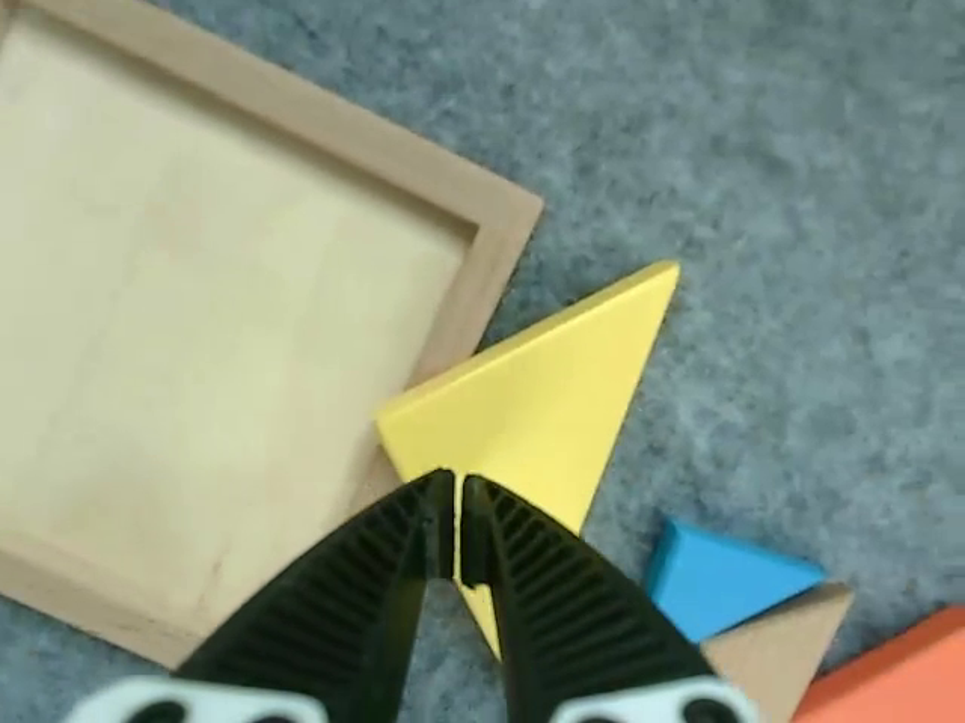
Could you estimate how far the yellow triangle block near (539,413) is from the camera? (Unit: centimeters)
13.3

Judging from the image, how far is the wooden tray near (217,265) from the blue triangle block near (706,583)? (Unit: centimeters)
12.0

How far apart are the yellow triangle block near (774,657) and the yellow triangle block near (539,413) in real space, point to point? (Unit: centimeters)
7.2

